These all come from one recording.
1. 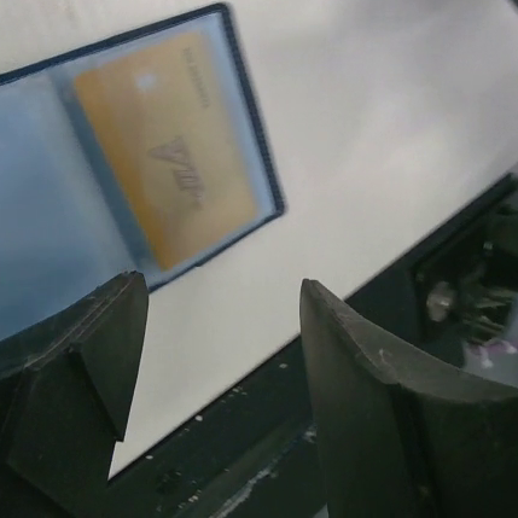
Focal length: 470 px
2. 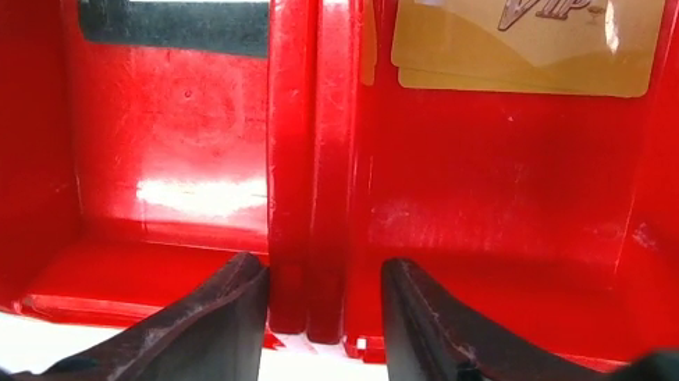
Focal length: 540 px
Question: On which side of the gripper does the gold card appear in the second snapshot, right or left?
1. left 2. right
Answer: 2

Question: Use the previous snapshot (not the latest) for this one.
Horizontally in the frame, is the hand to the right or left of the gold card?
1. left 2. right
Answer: 2

